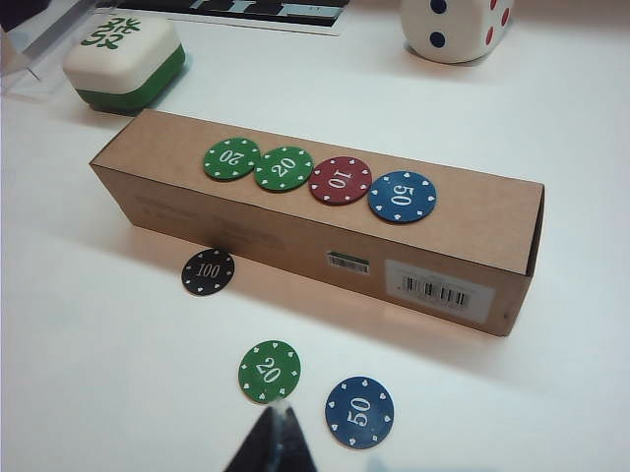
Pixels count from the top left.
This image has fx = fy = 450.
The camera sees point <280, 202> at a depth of 0.268 metres.
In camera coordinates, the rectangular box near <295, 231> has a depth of 0.271 metres.
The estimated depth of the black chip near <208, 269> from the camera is 0.325 metres.
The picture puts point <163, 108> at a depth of 0.454 metres.
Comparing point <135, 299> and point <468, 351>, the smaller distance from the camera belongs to point <468, 351>.
